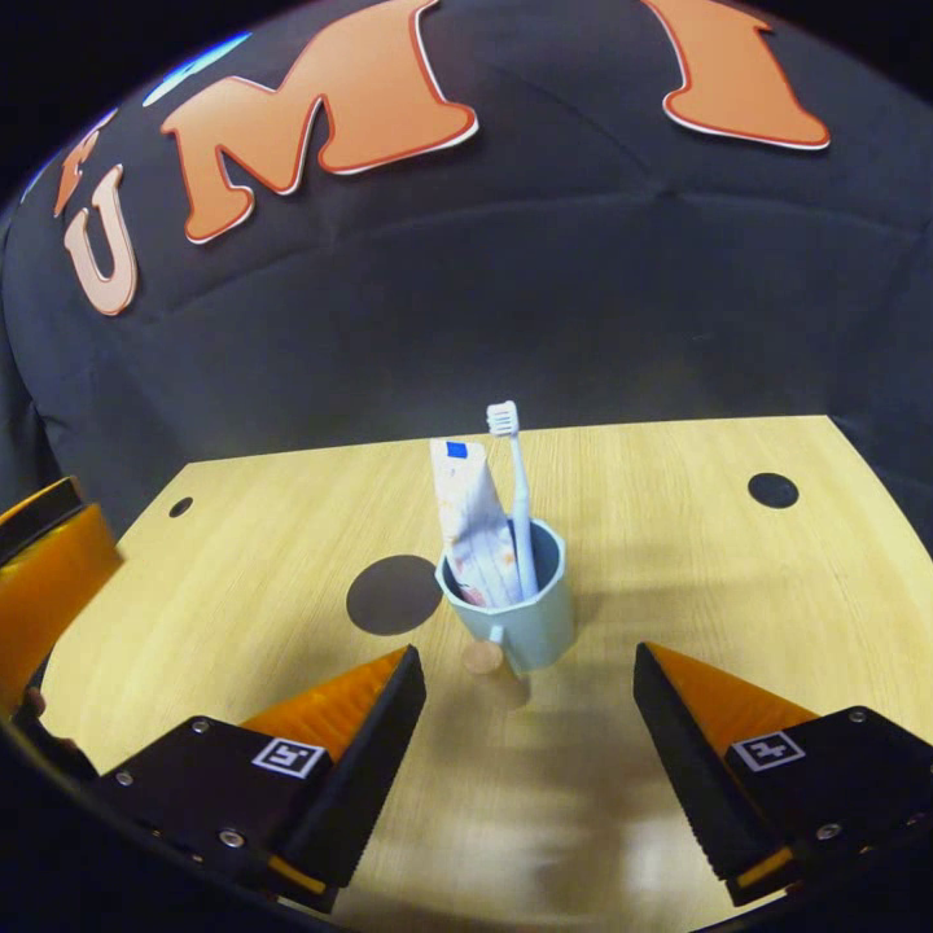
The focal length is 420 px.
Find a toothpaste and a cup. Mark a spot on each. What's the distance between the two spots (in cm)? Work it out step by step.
Toothpaste: at (478, 539), depth ~ 24.6 cm
Cup: at (535, 623), depth ~ 22.6 cm
Gap in the image plane ~ 6.3 cm
Depth gap = 24.6 - 22.6 = 2.0 cm
Total distance = sqrt(gap in the image plane**2 + depth gap**2) = sqrt(6.3**2 + 2.0**2) = 6.6 cm
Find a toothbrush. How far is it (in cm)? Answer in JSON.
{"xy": [500, 412], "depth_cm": 23.4}
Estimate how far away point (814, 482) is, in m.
0.355
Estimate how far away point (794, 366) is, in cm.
37.3
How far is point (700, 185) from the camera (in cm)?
24.7
